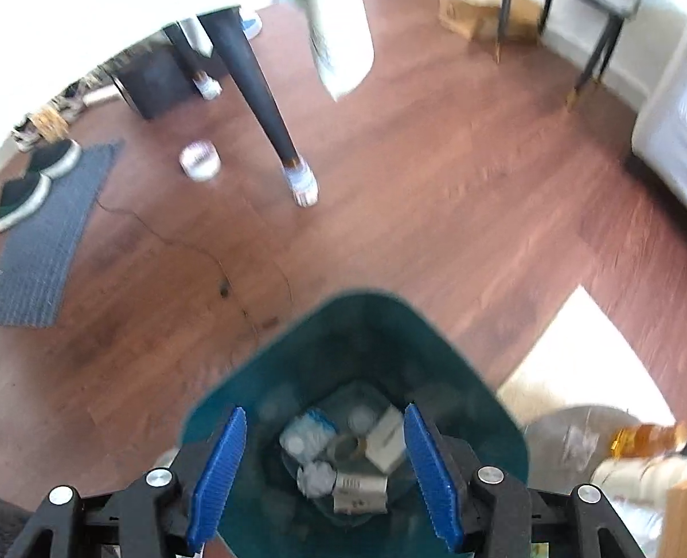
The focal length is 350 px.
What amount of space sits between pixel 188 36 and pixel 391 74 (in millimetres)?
564

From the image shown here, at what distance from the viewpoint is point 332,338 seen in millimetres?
335

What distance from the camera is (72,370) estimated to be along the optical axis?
533 mm

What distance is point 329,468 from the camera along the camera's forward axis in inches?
17.16

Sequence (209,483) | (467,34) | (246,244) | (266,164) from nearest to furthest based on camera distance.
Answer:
(209,483) → (246,244) → (266,164) → (467,34)

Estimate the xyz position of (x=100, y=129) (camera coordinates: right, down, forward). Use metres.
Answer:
(-0.777, -0.518, 0.877)

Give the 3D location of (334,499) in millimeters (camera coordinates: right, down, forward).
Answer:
(-10, 307, 422)

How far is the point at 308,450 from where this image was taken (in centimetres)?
45.6

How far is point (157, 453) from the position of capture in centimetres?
47.2

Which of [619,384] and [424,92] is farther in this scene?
[424,92]

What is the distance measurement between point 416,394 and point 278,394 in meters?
0.154

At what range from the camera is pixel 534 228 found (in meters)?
0.646

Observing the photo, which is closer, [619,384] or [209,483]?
[209,483]

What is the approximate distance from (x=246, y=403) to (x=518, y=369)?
1.440 ft

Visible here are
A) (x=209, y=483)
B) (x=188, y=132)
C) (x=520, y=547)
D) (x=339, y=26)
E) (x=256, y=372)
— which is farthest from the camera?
(x=188, y=132)

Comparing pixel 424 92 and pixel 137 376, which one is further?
pixel 424 92

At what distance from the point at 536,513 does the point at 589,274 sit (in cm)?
71.2

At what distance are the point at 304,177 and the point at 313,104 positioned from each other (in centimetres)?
33.4

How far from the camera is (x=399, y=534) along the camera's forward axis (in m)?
0.315

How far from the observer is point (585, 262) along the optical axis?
2.005 ft

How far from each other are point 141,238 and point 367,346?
559 mm

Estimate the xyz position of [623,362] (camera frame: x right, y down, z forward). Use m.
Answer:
(0.551, 0.142, 0.513)

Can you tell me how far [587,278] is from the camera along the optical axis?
23.39 inches
